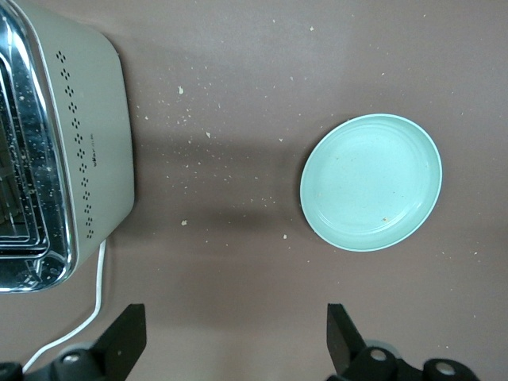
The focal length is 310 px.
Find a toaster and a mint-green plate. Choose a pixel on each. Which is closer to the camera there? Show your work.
Toaster: at (67, 172), depth ≈ 25.2 cm
Mint-green plate: at (373, 175), depth ≈ 43.8 cm
Depths: 25.2 < 43.8
Answer: toaster
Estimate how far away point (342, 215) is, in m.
0.46
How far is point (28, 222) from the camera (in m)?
0.25
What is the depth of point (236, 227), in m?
0.46
